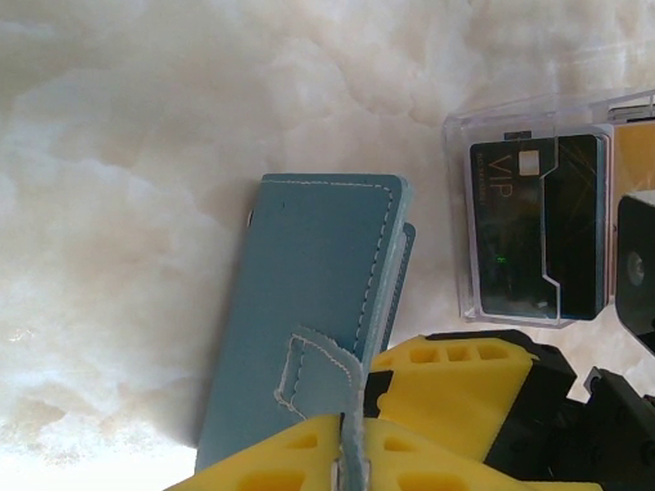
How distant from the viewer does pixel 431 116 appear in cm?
23.1

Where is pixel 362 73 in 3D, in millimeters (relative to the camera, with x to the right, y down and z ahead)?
(14, -69, 204)

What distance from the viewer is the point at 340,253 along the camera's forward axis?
124mm

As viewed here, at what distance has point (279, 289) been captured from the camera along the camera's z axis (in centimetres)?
14.6

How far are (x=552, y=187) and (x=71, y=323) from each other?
0.197 m

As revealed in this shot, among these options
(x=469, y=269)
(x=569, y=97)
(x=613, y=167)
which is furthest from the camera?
(x=569, y=97)

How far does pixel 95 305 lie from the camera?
15.7 cm

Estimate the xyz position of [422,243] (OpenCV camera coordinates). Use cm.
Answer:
(4.5, -0.1, 23.9)

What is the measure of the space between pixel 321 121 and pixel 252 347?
9.1cm

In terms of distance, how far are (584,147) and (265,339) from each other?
161 millimetres

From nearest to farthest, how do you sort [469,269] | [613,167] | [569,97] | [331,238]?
[331,238], [613,167], [469,269], [569,97]

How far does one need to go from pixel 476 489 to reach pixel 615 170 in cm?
21.7

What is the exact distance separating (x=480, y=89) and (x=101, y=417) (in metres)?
0.216

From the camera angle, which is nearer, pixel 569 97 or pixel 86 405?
pixel 86 405

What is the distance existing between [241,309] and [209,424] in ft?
0.136

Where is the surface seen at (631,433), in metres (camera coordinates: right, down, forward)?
(0.086, 0.053, 0.137)

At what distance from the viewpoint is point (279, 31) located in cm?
18.0

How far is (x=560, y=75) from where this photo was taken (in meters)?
0.288

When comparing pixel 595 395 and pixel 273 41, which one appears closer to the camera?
pixel 595 395

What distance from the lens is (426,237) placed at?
0.240 meters

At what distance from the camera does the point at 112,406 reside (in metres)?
0.164

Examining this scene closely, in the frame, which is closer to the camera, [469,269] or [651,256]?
[651,256]

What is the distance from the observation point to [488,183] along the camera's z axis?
23.7 centimetres
